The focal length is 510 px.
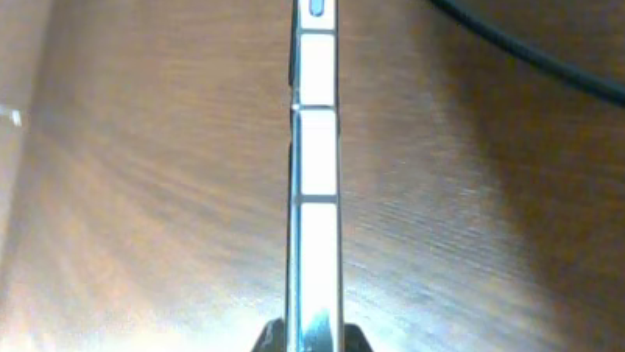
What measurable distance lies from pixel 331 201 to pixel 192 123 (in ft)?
0.789

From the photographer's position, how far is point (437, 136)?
15.9 centimetres

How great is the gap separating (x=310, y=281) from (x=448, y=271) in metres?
0.084

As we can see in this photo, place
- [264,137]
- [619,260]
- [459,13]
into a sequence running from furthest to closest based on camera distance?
1. [264,137]
2. [459,13]
3. [619,260]

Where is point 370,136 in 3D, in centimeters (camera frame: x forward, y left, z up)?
(18.3, -2.1, 1.4)

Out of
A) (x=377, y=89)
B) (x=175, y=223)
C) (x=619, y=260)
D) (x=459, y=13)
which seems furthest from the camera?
(x=175, y=223)

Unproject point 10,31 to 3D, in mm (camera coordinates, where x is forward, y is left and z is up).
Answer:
(683, 406, 195)

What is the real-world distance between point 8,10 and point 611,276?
2.551 ft

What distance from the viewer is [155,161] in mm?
343

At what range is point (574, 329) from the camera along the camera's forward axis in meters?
0.118

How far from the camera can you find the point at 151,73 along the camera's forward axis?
37.8 cm

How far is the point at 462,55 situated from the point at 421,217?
5.2cm

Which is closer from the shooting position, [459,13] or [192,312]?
[459,13]

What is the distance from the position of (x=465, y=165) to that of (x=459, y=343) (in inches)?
2.00

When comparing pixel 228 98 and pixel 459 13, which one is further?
pixel 228 98

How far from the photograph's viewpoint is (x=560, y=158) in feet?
0.415

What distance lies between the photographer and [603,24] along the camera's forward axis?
123 mm

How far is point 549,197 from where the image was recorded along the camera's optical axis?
0.127 m

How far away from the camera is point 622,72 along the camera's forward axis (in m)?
0.117

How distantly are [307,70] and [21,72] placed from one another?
29.21 inches

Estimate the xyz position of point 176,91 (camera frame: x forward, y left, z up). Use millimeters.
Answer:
(333, 88, 56)

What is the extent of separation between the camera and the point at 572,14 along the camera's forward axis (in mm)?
129

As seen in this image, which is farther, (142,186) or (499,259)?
(142,186)
